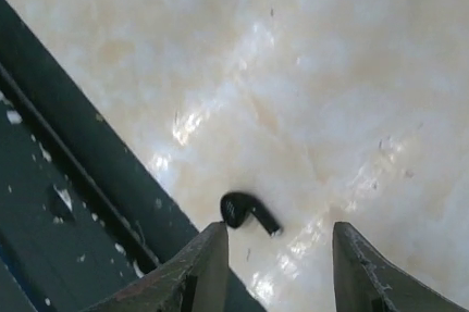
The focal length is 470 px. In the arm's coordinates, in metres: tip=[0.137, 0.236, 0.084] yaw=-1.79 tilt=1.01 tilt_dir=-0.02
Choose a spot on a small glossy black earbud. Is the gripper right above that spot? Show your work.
Small glossy black earbud: pixel (239, 204)
Going straight down, the gripper lands at: (330, 226)
Gap right in the picture ≈ -0.043 m
Gap up in the picture ≈ 0.010 m
Picture right, in the arm's axes = (cos(yaw), sin(yaw)) = (cos(-1.79), sin(-1.79)) = (-0.217, -0.976)
Picture up, in the arm's axes = (-sin(yaw), cos(yaw)) = (0.976, -0.217)
Move = gap right · picture right + gap up · picture up = -0.043 · (-0.217, -0.976) + 0.010 · (0.976, -0.217) = (0.019, 0.040) m
Target = tip + move = (0.137, 0.236) + (0.019, 0.040) = (0.156, 0.276) m
Distance to move = √(0.019² + 0.040²) = 0.044 m
Lined up (within 0.02 m)? 0.044 ≥ 0.02, so no
